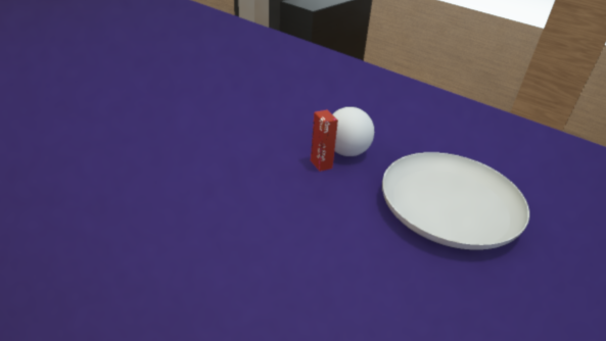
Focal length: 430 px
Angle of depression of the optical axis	35°
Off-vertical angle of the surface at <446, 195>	90°
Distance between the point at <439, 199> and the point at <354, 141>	4 in
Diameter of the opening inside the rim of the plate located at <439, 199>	6 in
